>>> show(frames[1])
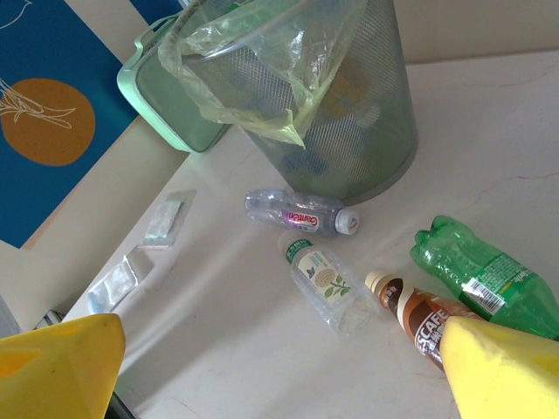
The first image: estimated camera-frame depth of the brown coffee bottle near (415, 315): 0.317m.
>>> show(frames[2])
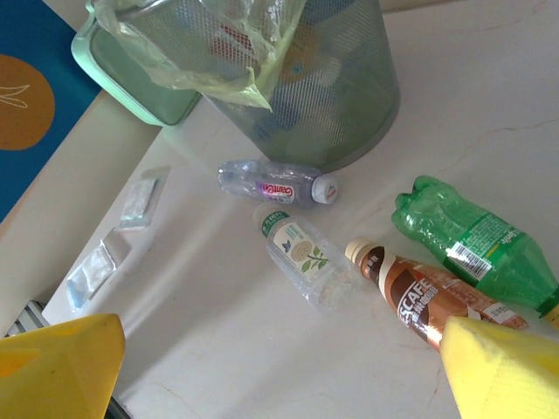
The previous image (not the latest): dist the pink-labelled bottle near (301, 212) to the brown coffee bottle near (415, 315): 0.198m.
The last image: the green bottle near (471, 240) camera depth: 0.274m.
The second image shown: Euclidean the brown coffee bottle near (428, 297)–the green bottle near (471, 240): 0.058m.
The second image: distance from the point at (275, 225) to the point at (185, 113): 0.435m.
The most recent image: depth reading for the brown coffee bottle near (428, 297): 0.270m.
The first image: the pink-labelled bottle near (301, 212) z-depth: 0.463m.
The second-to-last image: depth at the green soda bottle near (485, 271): 0.301m.
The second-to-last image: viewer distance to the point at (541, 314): 0.283m.
